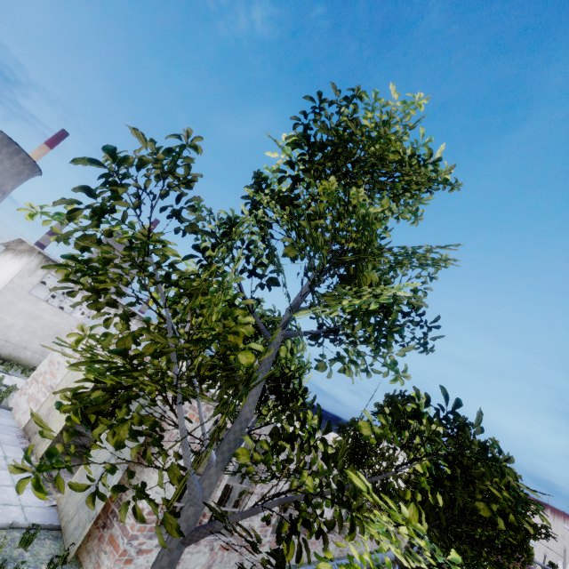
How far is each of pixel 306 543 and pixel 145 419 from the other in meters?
2.42

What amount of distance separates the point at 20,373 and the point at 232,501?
17.6m

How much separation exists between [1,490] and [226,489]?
13.7 m

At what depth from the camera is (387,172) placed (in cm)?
609

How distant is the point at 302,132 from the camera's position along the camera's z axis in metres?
4.77

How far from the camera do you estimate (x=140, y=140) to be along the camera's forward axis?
197 cm

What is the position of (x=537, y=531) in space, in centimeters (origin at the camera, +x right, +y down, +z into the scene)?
(769, 750, 865)

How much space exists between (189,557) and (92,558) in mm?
2812

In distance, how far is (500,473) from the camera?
7.76 ft

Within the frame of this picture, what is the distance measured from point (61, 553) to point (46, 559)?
0.47 metres

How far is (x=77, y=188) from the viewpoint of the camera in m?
1.96

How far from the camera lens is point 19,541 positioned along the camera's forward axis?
6797 millimetres

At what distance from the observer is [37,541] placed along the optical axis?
7.29m

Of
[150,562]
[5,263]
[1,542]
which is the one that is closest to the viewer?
[1,542]

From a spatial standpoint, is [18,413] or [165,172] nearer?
[165,172]

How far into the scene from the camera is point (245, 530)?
2.65m

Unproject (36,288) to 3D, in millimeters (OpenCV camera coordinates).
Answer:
(-45039, 728, 51750)

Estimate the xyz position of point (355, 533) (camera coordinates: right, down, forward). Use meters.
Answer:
(0.58, 2.03, 2.32)

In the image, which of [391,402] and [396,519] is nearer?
[396,519]

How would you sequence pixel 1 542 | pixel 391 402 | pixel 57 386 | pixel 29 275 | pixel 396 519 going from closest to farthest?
pixel 396 519 < pixel 1 542 < pixel 391 402 < pixel 57 386 < pixel 29 275

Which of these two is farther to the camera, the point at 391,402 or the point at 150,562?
the point at 391,402

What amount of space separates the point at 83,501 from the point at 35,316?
20.5 metres

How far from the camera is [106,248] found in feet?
6.43
